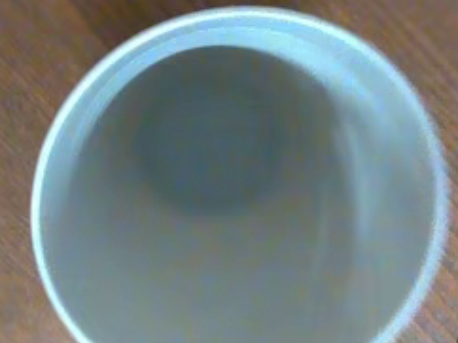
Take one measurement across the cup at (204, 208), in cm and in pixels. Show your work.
Actual size: about 7.5 cm
Opposite edges: (31, 208), (445, 208)
Apparent size = 445 - 31 = 414 px
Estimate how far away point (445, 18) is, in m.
0.19
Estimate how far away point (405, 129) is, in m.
0.12
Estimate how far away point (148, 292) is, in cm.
15.0
